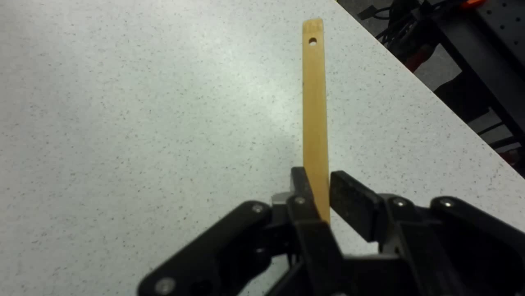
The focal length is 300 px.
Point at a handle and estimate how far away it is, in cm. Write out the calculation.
Location: (315, 103)
Opposite edges: (302, 122), (326, 121)
Size in pixels = sqrt((326 - 302)**2 + (122 - 121)**2) = 24 px
Actual size ~ 1.3 cm
Distance from the camera = focal length * actual size / size in pixels = 300 * 1.3 / 24 = 16.2 cm
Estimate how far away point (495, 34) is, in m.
0.370
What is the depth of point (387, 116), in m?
0.274
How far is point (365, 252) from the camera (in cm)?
12.6
